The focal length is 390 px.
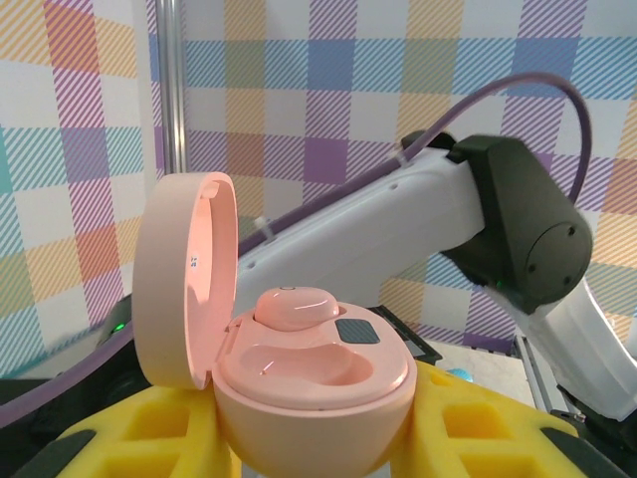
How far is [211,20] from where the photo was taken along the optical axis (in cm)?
76.7

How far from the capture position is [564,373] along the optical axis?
1.114 ft

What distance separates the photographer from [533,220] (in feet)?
0.739

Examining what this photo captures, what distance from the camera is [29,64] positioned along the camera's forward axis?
21.68 inches

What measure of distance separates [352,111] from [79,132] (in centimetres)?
47.5

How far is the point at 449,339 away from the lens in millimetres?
780

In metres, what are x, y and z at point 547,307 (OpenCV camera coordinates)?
(0.162, 0.046, 0.267)

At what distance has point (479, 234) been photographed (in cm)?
24.6

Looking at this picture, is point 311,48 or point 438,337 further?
point 438,337

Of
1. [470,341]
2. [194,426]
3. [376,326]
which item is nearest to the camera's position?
[194,426]

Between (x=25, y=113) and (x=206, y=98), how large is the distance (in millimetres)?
341

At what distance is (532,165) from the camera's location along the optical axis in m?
0.214

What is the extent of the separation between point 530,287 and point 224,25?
2.479 feet

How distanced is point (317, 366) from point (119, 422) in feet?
0.116

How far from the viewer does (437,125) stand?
256 mm

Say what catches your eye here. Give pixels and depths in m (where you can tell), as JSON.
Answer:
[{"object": "charging case", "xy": [314, 382]}, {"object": "seated pink earbud", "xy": [296, 308], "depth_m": 0.088}]

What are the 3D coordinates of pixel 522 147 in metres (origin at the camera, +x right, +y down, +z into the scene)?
(0.113, -0.050, 0.209)

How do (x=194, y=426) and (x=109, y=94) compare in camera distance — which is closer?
(x=194, y=426)
